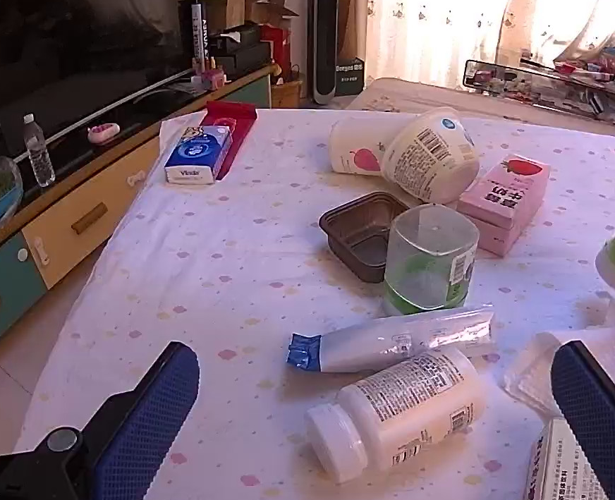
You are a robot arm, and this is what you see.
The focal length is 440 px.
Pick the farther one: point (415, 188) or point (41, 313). point (41, 313)
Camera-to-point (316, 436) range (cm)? roughly 19.6 cm
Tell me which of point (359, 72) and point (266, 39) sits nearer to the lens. point (266, 39)
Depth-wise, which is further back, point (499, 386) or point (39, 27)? point (39, 27)
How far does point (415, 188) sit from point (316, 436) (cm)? roughly 24.8 cm
